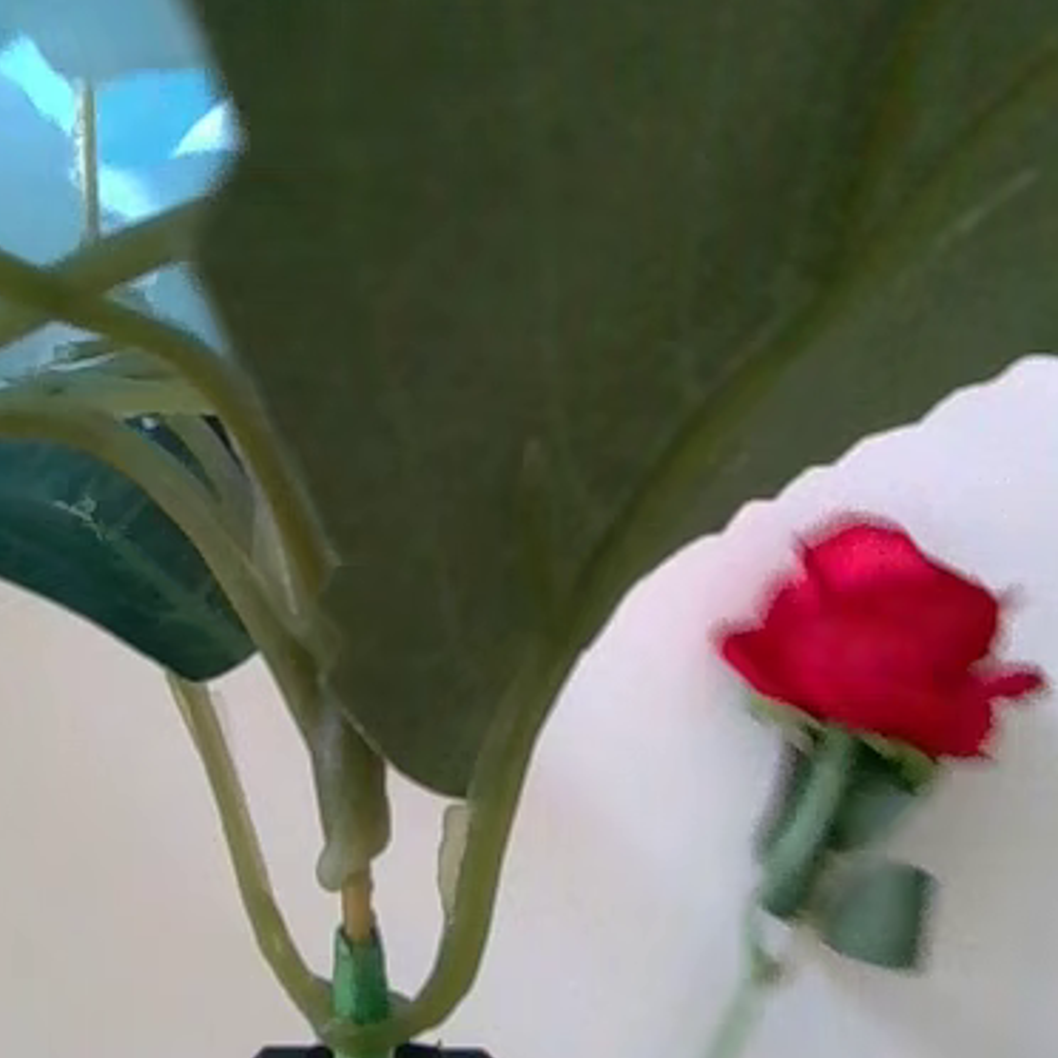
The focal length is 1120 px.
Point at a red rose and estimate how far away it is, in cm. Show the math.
Location: (863, 627)
Opposite edges: (800, 573), (982, 744)
Size in pixels = sqrt((982 - 800)^2 + (744 - 573)^2) = 250 px
Actual size: about 7.2 cm
Depth = focal length * actual size / size in pixels = 1120 * 7.2 / 250 = 32.3 cm
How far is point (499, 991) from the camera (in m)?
0.361
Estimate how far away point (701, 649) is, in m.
0.379
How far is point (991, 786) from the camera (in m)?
0.390
